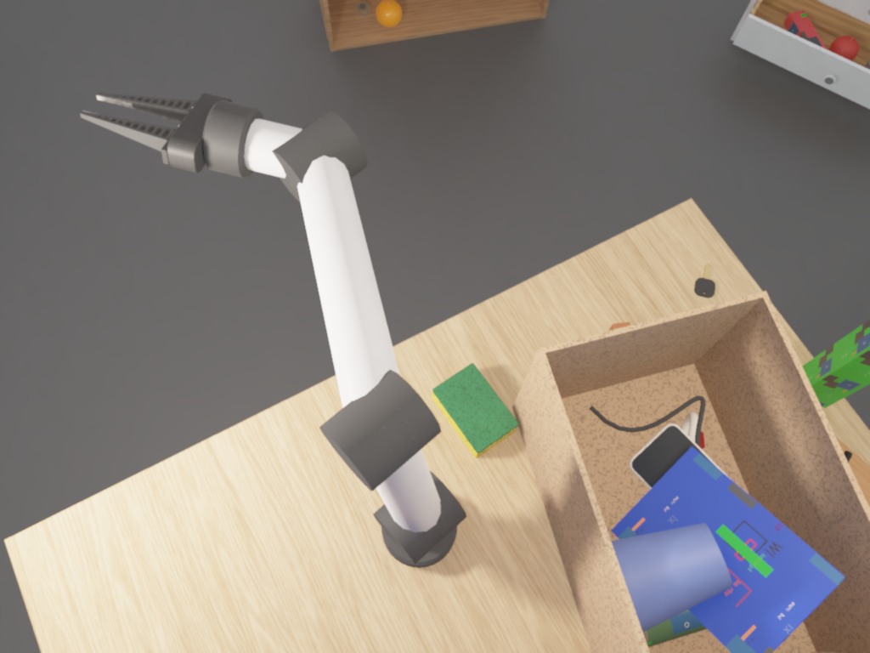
Operator: How far off is point 814,543 from the cup seen at 671,571? In millimeters, please.
Robot: 223
Operator: How far off is the book seen at 748,550 from the key seen at 704,285? In millimeters, please.
Robot: 412
Operator: How far off is point 172,441 from point 449,420? In millimeters, please.
Robot: 1089
Operator: How far off is point 867,138 from point 323,603? In millimeters, please.
Robot: 2118
Operator: How far off is point 658,510 from point 30,499? In millimeters, please.
Robot: 1536
Operator: How far is the cup seen at 671,571 from me, looking through this camera? In millimeters, please.
Robot: 721
